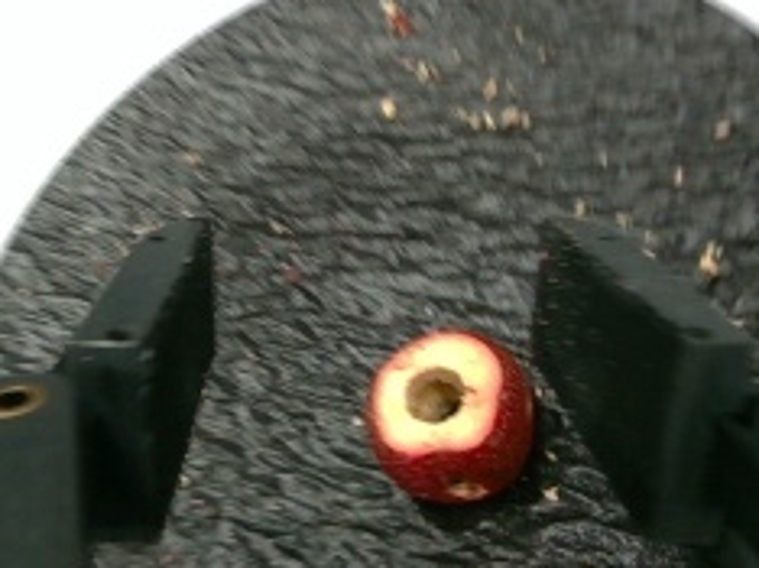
How much jaw opening does the fruit at <449, 407> require, in inches? Number only. 1.2
